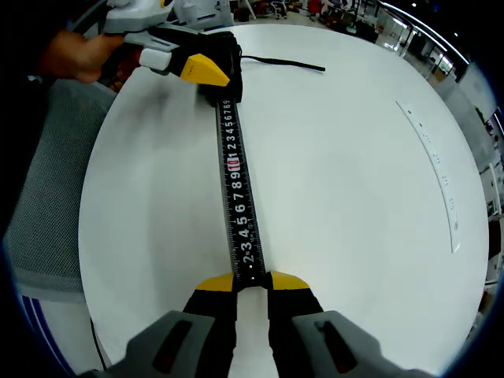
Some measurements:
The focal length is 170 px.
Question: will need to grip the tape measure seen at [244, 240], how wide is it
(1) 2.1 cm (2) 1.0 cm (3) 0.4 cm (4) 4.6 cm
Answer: 1

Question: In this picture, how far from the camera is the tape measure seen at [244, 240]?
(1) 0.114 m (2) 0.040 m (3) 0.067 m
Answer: 1

